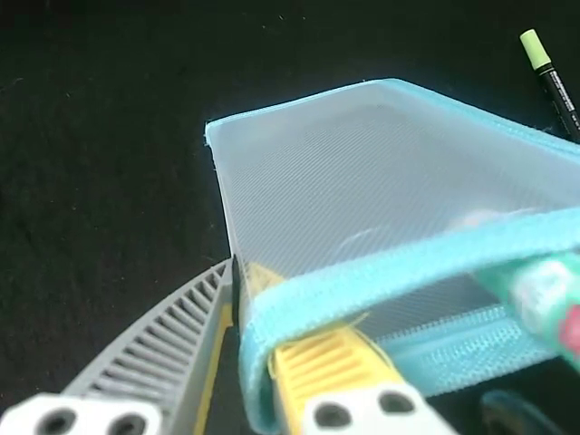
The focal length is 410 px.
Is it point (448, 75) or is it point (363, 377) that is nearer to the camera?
point (363, 377)

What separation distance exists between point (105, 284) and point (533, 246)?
25.5 centimetres

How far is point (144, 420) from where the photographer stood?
0.07 m

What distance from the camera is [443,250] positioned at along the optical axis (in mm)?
99

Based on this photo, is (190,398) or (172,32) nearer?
(190,398)

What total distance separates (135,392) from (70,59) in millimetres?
287

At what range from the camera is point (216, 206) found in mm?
277

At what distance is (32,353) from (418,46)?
0.33 m

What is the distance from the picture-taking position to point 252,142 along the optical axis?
0.27 meters

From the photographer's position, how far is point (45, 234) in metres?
0.28

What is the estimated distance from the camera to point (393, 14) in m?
0.28

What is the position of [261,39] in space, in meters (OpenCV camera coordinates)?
(-0.013, -0.120, 0.286)

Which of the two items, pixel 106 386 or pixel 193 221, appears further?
pixel 193 221

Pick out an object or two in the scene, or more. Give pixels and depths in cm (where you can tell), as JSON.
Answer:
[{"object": "green cap", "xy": [536, 50], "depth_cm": 27.1}, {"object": "translucent light-blue mesh pouch", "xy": [362, 181]}, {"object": "white cap", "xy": [543, 299]}]

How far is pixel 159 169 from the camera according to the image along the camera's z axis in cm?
28.3

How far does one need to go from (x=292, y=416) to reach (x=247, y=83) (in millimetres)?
246

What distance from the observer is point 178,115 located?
0.29m

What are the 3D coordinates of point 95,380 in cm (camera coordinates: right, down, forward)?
(-3.6, 3.2, 8.0)
